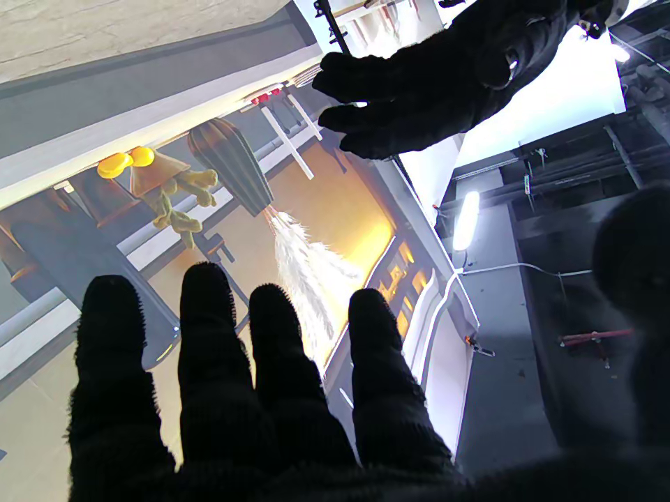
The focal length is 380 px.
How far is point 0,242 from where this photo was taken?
0.39 metres

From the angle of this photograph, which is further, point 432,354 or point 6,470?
point 432,354

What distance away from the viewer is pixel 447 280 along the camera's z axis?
4.381 feet

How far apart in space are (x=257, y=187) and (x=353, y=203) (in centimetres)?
32.4

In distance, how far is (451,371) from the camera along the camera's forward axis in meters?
1.18

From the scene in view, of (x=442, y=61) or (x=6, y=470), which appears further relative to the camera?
(x=6, y=470)

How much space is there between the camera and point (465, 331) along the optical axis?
4.437ft

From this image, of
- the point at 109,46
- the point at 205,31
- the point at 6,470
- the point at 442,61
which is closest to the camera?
the point at 442,61

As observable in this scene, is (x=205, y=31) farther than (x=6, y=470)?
Yes

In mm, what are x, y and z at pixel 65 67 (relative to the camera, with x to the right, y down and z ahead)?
(-375, -256, 492)

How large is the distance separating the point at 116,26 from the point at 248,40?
0.41m

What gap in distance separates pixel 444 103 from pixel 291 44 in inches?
32.87

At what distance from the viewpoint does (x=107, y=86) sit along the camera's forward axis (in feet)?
1.77

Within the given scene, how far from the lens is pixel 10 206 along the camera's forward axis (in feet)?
1.32

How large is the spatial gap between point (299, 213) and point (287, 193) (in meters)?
0.05

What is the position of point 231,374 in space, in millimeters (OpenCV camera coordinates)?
(-27, 32, 96)

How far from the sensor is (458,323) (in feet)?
4.36

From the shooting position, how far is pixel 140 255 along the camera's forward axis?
50.6 cm

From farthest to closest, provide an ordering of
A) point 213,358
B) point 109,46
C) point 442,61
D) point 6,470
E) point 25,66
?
point 109,46 > point 25,66 > point 6,470 > point 442,61 > point 213,358

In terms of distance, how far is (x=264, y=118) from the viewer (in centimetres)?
79.6

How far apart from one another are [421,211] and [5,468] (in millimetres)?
1197

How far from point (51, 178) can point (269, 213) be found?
14.35 inches

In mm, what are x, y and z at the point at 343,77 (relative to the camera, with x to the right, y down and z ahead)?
(6, -129, 284)
